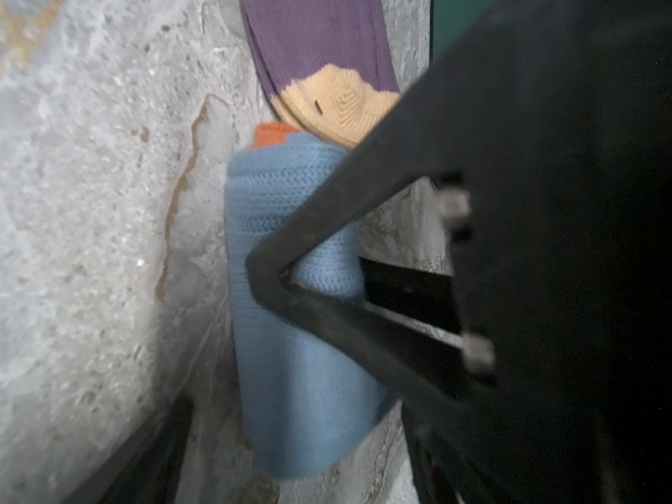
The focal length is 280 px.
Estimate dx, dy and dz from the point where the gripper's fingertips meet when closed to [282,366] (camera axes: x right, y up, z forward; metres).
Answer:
(-0.002, 0.016, -0.008)

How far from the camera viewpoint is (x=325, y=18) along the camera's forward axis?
12.3cm

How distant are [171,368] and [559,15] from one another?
113mm

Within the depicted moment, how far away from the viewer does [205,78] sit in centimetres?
9.2

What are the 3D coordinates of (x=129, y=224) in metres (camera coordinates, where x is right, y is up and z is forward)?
(-0.063, 0.008, 0.078)

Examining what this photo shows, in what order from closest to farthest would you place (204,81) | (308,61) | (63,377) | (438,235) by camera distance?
(63,377)
(204,81)
(308,61)
(438,235)

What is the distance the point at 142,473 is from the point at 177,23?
120 millimetres

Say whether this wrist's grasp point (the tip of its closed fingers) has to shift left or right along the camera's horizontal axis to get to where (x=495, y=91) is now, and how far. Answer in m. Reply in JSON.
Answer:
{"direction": "right", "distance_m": 0.034}

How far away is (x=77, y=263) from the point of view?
0.069 m

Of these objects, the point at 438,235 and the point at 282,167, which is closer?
the point at 282,167

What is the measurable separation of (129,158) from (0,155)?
0.090ft

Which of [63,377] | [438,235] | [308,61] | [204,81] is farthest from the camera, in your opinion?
[438,235]

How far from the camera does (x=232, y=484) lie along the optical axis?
0.354ft

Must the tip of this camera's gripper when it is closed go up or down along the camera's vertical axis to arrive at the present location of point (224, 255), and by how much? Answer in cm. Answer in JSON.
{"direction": "up", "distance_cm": 4.7}

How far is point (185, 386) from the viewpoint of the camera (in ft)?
0.304

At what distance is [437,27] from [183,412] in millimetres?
250

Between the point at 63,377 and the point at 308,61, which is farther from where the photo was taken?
the point at 308,61

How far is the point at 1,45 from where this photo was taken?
0.183 feet

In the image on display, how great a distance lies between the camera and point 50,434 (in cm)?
6.6

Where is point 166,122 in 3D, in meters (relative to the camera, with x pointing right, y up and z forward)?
(-0.055, 0.039, 0.084)

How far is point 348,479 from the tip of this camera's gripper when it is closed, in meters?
0.099

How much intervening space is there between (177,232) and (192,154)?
2.6 centimetres

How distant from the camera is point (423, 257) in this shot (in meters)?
0.212

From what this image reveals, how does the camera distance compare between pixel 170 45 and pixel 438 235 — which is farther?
pixel 438 235

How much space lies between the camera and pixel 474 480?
0.067m

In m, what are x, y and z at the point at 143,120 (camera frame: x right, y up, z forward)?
(-0.059, 0.038, 0.079)

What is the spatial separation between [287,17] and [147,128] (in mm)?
73
